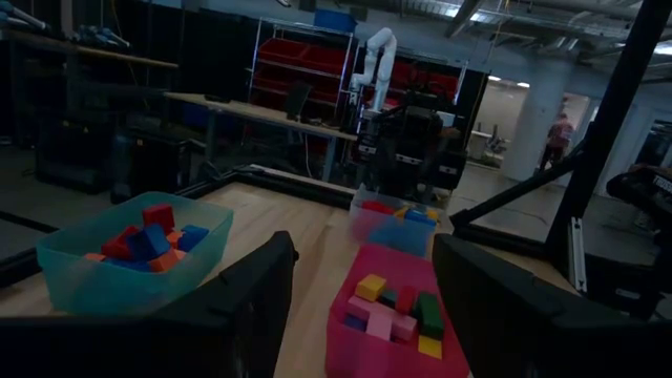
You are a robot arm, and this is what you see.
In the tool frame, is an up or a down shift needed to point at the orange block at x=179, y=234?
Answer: Down.
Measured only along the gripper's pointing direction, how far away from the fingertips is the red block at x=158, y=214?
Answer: 29.6cm.
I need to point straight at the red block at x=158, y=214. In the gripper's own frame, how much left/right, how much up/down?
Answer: Left 24.0cm, down 11.8cm.
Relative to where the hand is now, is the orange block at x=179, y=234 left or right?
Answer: Left.
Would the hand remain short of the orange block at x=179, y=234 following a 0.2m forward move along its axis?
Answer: Yes.
